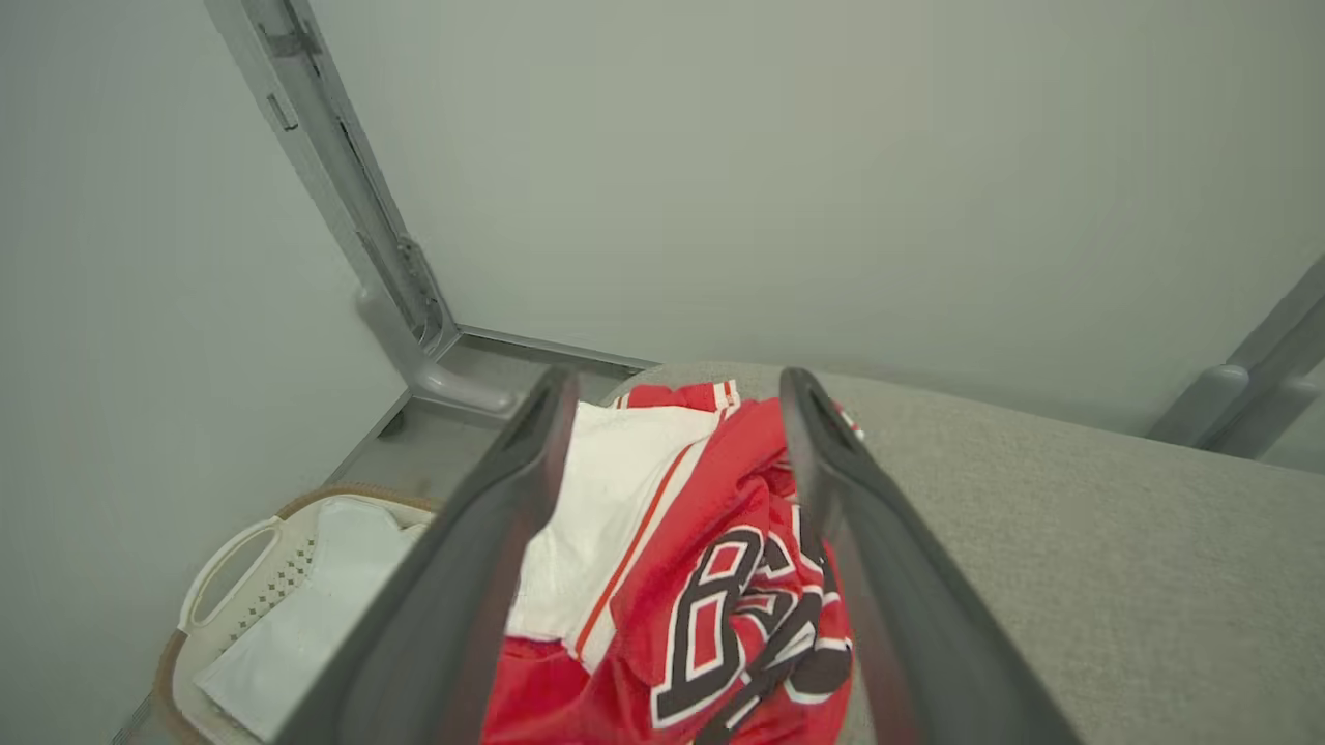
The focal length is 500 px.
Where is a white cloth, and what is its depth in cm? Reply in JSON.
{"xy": [627, 441], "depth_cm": 25.2}
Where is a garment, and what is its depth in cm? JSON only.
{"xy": [692, 645], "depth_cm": 15.4}
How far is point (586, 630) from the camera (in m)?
0.19
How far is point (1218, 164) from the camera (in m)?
0.37
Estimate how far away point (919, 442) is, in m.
0.28
